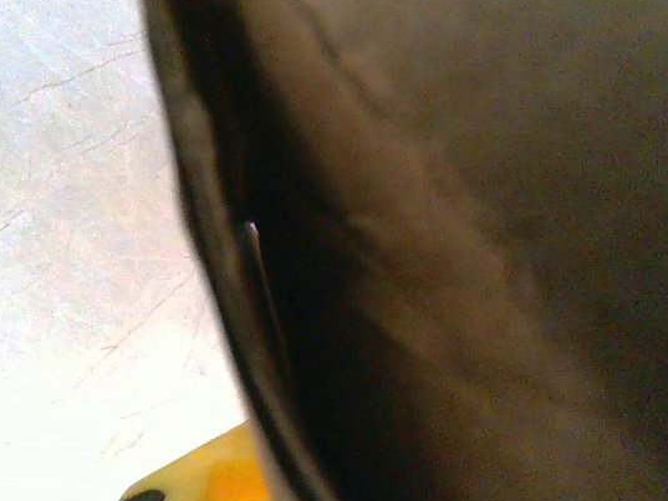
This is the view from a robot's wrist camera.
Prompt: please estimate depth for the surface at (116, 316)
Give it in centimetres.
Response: 24.7 centimetres or so.

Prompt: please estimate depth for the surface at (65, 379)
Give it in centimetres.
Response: 22.8 centimetres or so.

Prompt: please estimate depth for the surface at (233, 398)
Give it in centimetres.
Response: 31.5 centimetres or so.

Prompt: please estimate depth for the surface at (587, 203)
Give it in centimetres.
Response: 19.0 centimetres or so.

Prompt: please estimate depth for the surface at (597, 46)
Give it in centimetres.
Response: 19.2 centimetres or so.

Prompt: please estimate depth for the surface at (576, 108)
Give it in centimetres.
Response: 19.2 centimetres or so.

